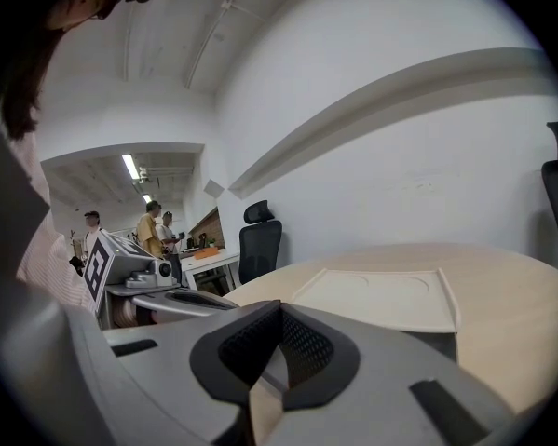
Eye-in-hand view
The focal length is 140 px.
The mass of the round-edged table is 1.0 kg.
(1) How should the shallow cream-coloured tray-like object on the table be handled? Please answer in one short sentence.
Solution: It should be grasped gently by its rim and kept level while being lifted.
(2) What's nearer the camera in this picture, the surface at <295, 179> or the spot @ <382, 298>?
Solution: the spot @ <382, 298>
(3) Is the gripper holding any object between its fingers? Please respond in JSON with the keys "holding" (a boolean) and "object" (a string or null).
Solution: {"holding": false, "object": null}
(4) Depth of the surface at <265, 236> from the viewer in millimetres?
Solution: roughly 1124 mm
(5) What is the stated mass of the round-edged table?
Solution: 1.0 kg
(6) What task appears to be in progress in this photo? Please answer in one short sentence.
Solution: A gripper appears to be positioned for manipulating a shallow cream-coloured object on a table.
